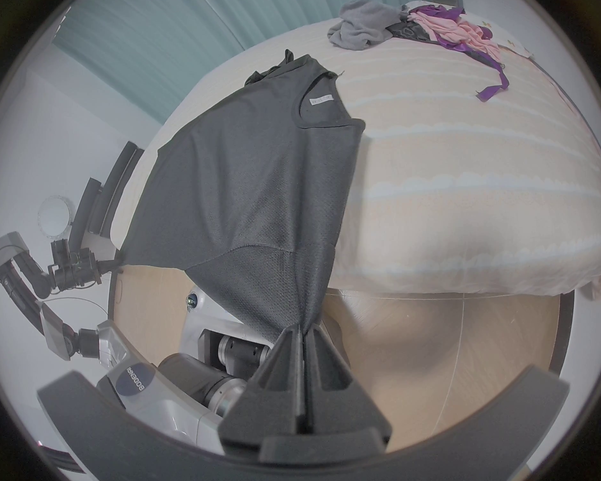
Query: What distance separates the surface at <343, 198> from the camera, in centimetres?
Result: 14.0
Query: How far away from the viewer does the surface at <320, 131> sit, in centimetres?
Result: 16.5
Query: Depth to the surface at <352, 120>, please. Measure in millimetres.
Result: 159
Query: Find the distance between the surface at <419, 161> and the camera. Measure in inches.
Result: 5.2
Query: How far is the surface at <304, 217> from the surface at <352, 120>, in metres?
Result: 0.130
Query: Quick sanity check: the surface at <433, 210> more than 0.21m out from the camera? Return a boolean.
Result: False
